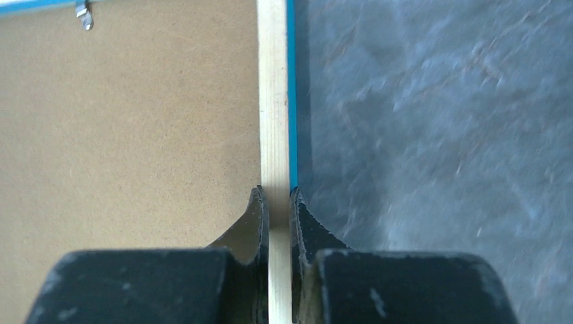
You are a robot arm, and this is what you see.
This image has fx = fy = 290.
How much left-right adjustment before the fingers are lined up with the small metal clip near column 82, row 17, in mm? Left 125 mm
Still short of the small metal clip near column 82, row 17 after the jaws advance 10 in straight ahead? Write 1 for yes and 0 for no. 0
